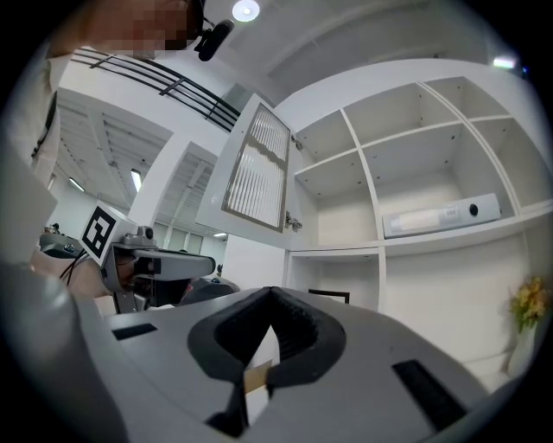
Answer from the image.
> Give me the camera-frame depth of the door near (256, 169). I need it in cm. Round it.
It's about 39 centimeters away.
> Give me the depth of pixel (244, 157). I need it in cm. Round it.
It's about 36 centimeters away.
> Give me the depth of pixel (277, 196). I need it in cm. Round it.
It's about 43 centimeters away.
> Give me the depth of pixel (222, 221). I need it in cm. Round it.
It's about 28 centimeters away.
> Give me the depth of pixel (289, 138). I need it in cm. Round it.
It's about 57 centimeters away.
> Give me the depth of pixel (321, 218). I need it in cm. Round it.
It's about 64 centimeters away.
